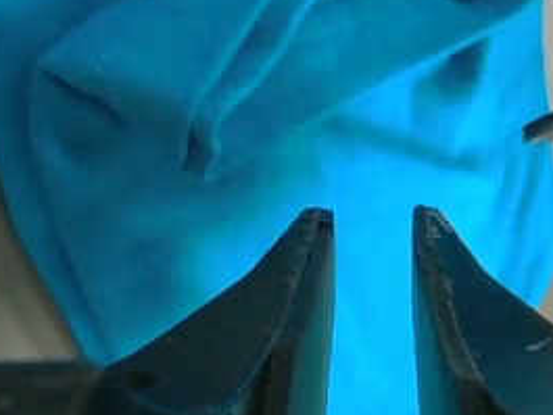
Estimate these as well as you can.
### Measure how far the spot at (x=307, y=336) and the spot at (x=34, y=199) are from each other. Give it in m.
About 0.058 m, straight-line.

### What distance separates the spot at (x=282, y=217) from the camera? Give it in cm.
Close to 16.9 cm.

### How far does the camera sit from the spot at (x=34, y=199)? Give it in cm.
13.3 cm.

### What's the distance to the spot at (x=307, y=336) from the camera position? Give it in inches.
Close to 3.8 in.

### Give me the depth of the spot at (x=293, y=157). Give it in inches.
About 6.6 in from the camera.

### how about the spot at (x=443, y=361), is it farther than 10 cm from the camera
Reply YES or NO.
NO

